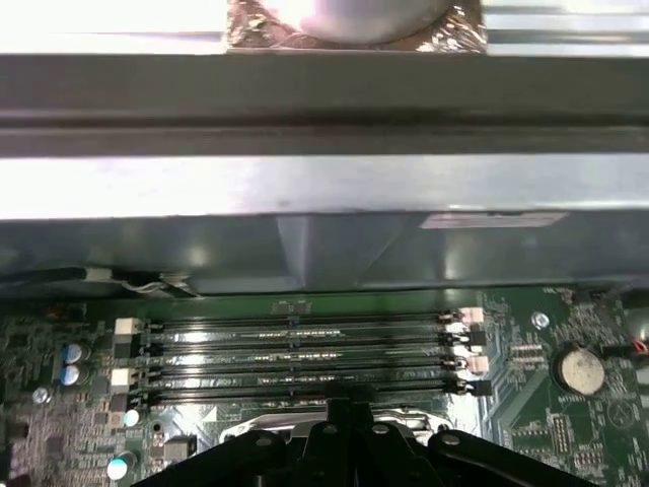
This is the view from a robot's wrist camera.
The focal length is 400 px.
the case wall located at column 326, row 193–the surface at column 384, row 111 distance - 1.1 cm
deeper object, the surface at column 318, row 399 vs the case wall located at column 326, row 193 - the surface at column 318, row 399
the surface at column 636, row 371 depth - 20.1 cm
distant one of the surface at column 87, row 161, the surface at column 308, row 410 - the surface at column 308, row 410
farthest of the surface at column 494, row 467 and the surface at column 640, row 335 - the surface at column 640, row 335
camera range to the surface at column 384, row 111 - 4.4 cm
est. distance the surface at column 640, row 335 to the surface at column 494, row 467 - 16.8 cm
